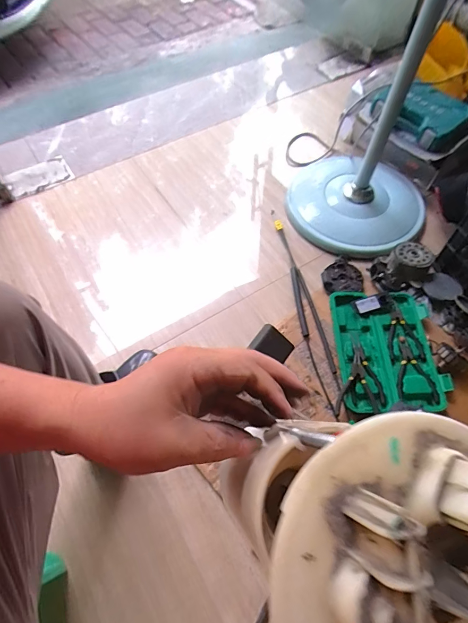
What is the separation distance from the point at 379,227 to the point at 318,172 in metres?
0.29

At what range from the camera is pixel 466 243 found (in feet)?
2.89

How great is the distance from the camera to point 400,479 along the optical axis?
5.55 inches

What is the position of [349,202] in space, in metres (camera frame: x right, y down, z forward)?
(0.348, -0.325, 1.084)

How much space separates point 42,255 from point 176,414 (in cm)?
94.0

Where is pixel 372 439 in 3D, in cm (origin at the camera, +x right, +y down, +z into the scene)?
(5.5, 5.0, 14.1)

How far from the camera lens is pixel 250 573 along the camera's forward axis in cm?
63.9

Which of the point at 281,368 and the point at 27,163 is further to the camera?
the point at 27,163

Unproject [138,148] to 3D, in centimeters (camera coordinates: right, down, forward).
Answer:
(-32.5, -55.6, 124.6)

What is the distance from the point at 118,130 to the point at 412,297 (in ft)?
3.48

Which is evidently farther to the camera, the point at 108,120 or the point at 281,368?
the point at 108,120

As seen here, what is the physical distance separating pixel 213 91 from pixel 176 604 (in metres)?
1.61

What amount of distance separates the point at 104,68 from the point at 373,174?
1481mm

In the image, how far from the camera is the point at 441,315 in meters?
0.90

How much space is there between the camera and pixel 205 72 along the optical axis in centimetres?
167.7

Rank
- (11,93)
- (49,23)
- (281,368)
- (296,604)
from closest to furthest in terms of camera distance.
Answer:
1. (296,604)
2. (281,368)
3. (11,93)
4. (49,23)

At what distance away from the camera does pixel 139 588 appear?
2.089 ft

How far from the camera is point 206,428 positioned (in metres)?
0.22

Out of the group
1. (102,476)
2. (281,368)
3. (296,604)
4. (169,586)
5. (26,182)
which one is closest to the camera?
(296,604)

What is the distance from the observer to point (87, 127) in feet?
4.02

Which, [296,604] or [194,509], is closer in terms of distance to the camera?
[296,604]

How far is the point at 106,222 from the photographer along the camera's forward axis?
1094mm

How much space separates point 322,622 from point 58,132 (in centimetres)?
145.5
